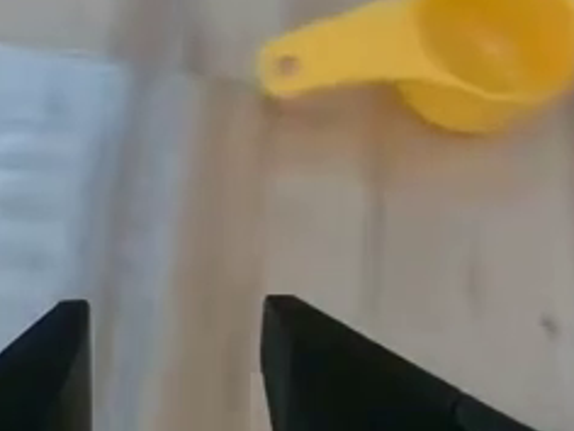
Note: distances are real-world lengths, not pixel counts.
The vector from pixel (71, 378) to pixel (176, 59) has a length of 30.9cm.
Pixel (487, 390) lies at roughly 34.7cm from the camera.
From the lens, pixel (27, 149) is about 33.7cm away.
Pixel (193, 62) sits 37.3cm from the camera.
